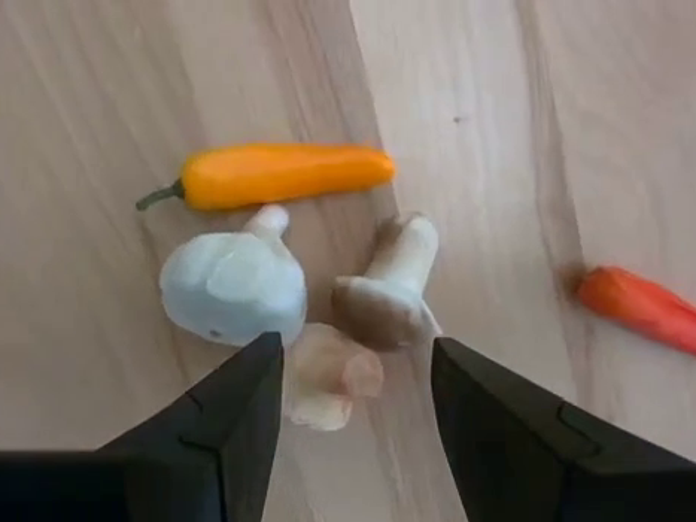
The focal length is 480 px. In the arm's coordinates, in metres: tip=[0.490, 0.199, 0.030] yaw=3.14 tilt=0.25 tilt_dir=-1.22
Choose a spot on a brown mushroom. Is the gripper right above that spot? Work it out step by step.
Brown mushroom: pixel (388, 284)
Where the gripper would land: (364, 337)
Gap right in the image ≈ 0.005 m
Gap up in the image ≈ 0.014 m
Image right, in the arm's axes = (cos(yaw), sin(yaw)) = (cos(3.14), sin(3.14)) = (-1.000, 0.002)
Image up, in the arm's axes = (-sin(yaw), cos(yaw)) = (-0.002, -1.000)
Move = gap right * image right + gap up * image up = 0.005 * (-1.000, 0.002) + 0.014 * (-0.002, -1.000) = (-0.005, -0.014) m
Goal = tip + move = (0.490, 0.199) + (-0.005, -0.014) = (0.485, 0.185) m
Distance to move = sqrt((-0.005)^2 + (-0.014)^2) = 0.015 m
Lined up (within 0.02 m)? 0.015 < 0.02, so yes
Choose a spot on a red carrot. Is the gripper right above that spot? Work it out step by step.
Red carrot: pixel (660, 316)
Where the gripper would land: (364, 337)
Gap right in the image ≈ 0.077 m
Gap up in the image ≈ 0.004 m
Image right, in the arm's axes = (cos(yaw), sin(yaw)) = (cos(3.14), sin(3.14)) = (-1.000, 0.002)
Image up, in the arm's axes = (-sin(yaw), cos(yaw)) = (-0.002, -1.000)
Move = gap right * image right + gap up * image up = 0.077 * (-1.000, 0.002) + 0.004 * (-0.002, -1.000) = (-0.077, -0.004) m
Goal = tip + move = (0.490, 0.199) + (-0.077, -0.004) = (0.413, 0.195) m
Distance to move = sqrt((-0.077)^2 + (-0.004)^2) = 0.077 m
Lined up (within 0.02 m)? 0.077 >= 0.02, so no
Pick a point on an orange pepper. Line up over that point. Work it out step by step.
Orange pepper: pixel (271, 173)
Where the gripper would land: (364, 337)
Gap right in the image ≈ -0.025 m
Gap up in the image ≈ 0.041 m
Image right, in the arm's axes = (cos(yaw), sin(yaw)) = (cos(3.14), sin(3.14)) = (-1.000, 0.002)
Image up, in the arm's axes = (-sin(yaw), cos(yaw)) = (-0.002, -1.000)
Move = gap right * image right + gap up * image up = -0.025 * (-1.000, 0.002) + 0.041 * (-0.002, -1.000) = (0.025, -0.041) m
Goal = tip + move = (0.490, 0.199) + (0.025, -0.041) = (0.515, 0.158) m
Distance to move = sqrt(0.025^2 + (-0.041)^2) = 0.048 m
Lined up before the move (within 0.02 m)? 0.048 >= 0.02, so no
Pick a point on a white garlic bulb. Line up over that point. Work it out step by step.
White garlic bulb: pixel (233, 288)
Where the gripper would land: (364, 337)
Gap right in the image ≈ -0.030 m
Gap up in the image ≈ 0.014 m
Image right, in the arm's axes = (cos(yaw), sin(yaw)) = (cos(3.14), sin(3.14)) = (-1.000, 0.002)
Image up, in the arm's axes = (-sin(yaw), cos(yaw)) = (-0.002, -1.000)
Move = gap right * image right + gap up * image up = -0.030 * (-1.000, 0.002) + 0.014 * (-0.002, -1.000) = (0.030, -0.014) m
Goal = tip + move = (0.490, 0.199) + (0.030, -0.014) = (0.520, 0.185) m
Distance to move = sqrt(0.030^2 + (-0.014)^2) = 0.033 m
Lined up before the move (within 0.02 m)? 0.033 >= 0.02, so no
